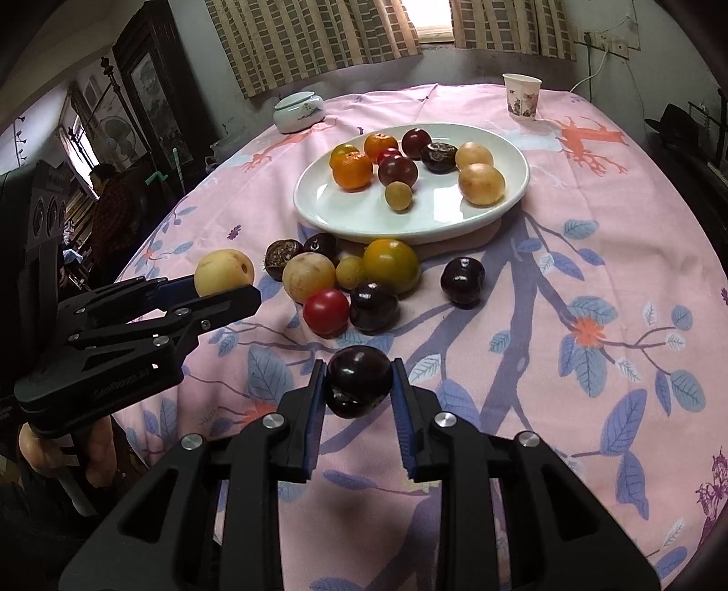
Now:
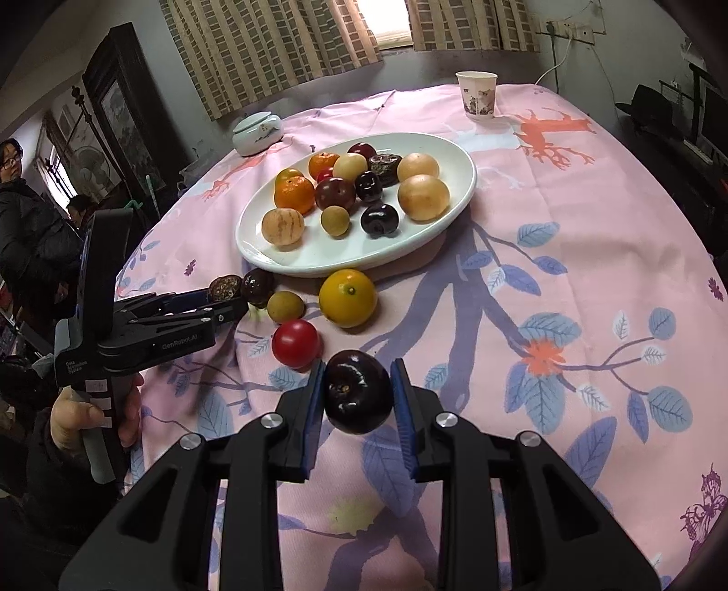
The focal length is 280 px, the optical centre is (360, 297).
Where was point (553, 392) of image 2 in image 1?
[597, 362]
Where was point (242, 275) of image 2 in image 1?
[302, 241]
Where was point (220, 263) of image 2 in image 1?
[271, 229]
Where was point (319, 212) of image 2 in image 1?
[380, 186]
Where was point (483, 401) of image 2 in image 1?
[541, 365]
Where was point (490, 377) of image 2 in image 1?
[546, 344]
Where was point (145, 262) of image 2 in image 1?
[181, 226]
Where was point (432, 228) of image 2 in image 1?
[493, 212]
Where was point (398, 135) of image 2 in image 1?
[449, 125]
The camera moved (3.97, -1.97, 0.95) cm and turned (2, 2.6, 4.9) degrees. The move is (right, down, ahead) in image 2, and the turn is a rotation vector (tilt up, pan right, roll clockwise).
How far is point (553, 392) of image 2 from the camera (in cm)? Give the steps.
Same point in image 1: (597, 362)
Lens distortion: too large to triangulate
Depth by eye ≈ 12.2 cm
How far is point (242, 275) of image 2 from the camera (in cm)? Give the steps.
Same point in image 1: (302, 241)
Lens distortion: too large to triangulate
Depth by eye ≈ 27.0 cm
